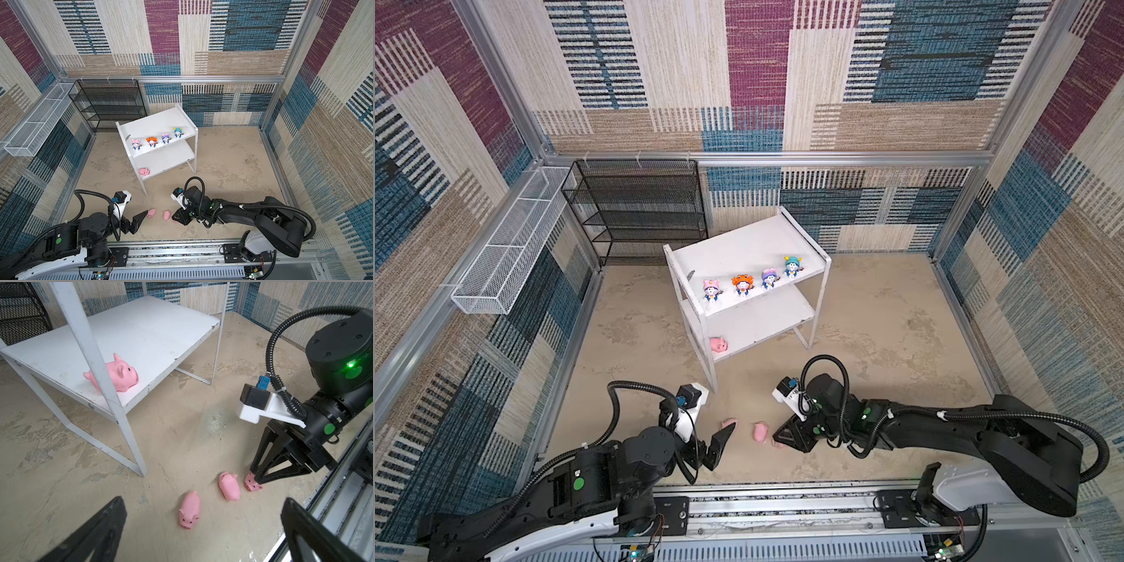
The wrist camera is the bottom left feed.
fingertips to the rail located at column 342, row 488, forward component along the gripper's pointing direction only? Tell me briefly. 15.8 cm or so.
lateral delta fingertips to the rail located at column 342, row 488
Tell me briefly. 28.0 cm to the right, approximately.
